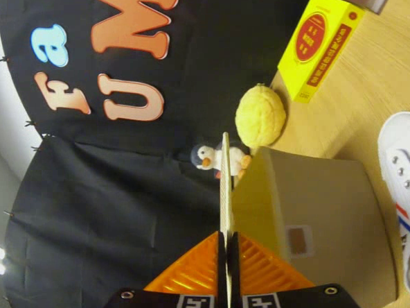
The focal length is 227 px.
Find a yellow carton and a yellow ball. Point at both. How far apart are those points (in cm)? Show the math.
Yellow carton: at (319, 44), depth ≈ 40.9 cm
Yellow ball: at (261, 115), depth ≈ 57.2 cm
Gap across the image ≈ 19.2 cm
Depth gap = 57.2 - 40.9 = 16.3 cm
Total distance = √(gap across the image² + depth gap²) = √(19.2² + 16.3²) = 25.2 cm
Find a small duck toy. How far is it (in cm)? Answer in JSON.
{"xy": [212, 158], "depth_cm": 81.1}
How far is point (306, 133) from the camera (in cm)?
49.0
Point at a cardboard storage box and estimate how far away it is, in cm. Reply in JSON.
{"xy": [323, 214], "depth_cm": 20.9}
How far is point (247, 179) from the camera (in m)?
0.335
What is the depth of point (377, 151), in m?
0.273
